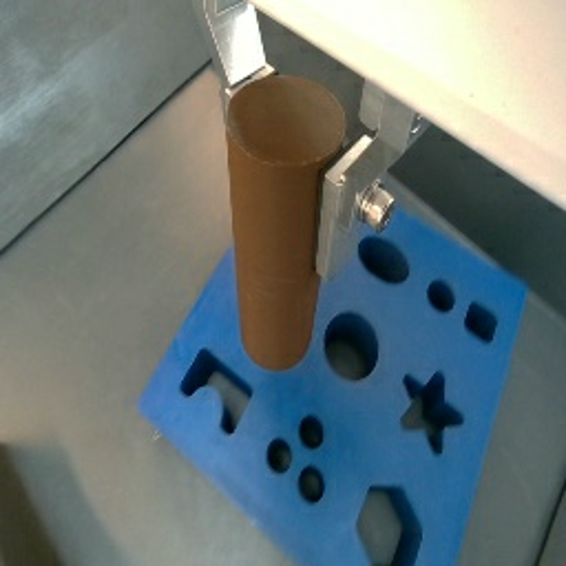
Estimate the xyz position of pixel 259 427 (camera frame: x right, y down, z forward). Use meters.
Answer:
(-0.012, 0.080, 0.253)

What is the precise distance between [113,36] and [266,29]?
0.182m

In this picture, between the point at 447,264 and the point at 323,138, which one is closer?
the point at 323,138

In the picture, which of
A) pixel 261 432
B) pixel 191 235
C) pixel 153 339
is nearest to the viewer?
pixel 261 432

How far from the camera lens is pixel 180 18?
43.8 cm

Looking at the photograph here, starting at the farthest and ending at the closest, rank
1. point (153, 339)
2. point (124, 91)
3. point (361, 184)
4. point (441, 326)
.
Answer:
point (124, 91)
point (153, 339)
point (441, 326)
point (361, 184)

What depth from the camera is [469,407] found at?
252 millimetres

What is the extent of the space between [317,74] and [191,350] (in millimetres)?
281

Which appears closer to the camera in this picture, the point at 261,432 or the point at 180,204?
the point at 261,432

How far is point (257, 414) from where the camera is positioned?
0.840ft

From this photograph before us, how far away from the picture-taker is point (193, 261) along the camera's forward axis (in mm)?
361

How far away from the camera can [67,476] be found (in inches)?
11.57

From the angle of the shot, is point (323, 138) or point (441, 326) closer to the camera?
point (323, 138)

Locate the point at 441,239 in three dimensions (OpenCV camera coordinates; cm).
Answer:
(14.5, -2.8, 30.2)

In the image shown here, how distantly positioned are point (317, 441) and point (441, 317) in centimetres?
12.4

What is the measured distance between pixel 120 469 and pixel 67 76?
0.327 meters

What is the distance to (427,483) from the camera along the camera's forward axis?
236mm

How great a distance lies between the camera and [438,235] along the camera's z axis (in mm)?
303

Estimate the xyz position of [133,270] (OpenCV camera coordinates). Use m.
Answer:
(-0.149, -0.009, 0.360)

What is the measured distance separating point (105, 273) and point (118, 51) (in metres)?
0.206

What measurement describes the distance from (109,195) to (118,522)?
0.258 meters

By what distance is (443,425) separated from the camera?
0.275 m

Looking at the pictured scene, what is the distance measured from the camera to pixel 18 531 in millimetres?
256
